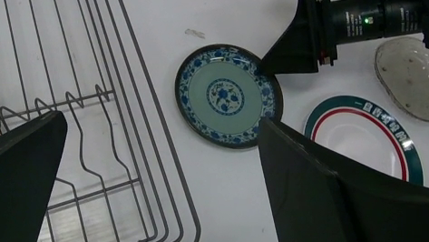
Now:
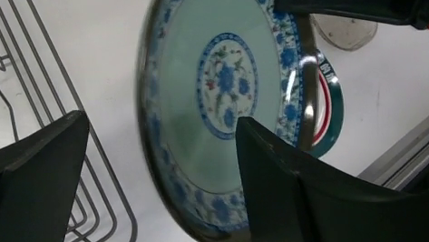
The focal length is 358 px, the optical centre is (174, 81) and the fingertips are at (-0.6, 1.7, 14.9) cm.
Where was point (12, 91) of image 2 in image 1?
[112, 119]
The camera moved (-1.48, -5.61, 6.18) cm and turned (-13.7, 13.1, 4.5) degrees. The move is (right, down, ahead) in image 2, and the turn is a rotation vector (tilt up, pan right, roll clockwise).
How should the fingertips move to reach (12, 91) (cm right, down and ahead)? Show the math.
Same point in image 1: (112, 119)
Lens distortion: small
Without the rotation = (112, 119) rotated by (13.7, -13.1, -4.5) degrees = (22, 41)
Disparity in y = 41 - 91 = -50 px
Pixels from centre = 41 - 81 = -40 px
Depth = (focal length * move down - pixels from centre * move ahead) / disparity = (358 * (-5.61) - (-40) * 6.18) / (-50) = (-2008.38 - (-247.2)) / (-50) = -1761.18 / (-50) = 35.2 cm
Right of the camera ≈ -16.1 cm
Down from the camera ≈ 1.0 cm
Offset = (right, down, depth) - fingertips = (-16.1, 1.0, 35.2) - (-0.6, 1.7, 14.9) = (-15.5, -0.7, 20.3) cm
If I closed now, would that point be between the fingertips? no
